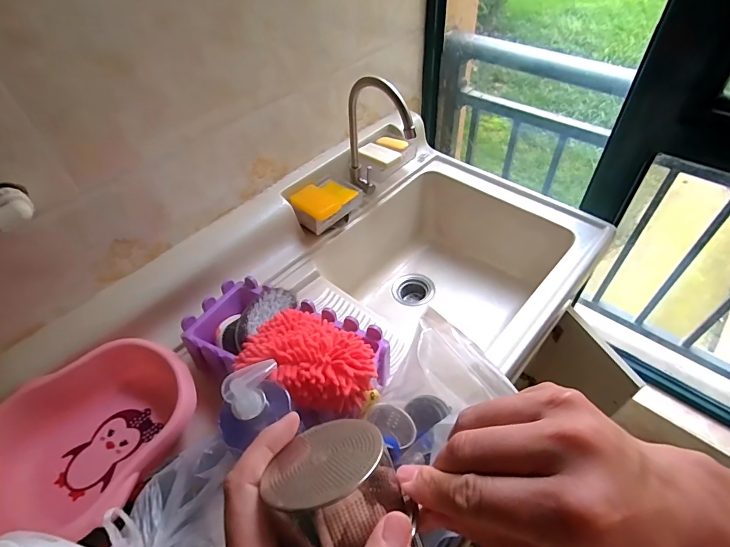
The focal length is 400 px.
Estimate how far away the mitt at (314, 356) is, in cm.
56.7
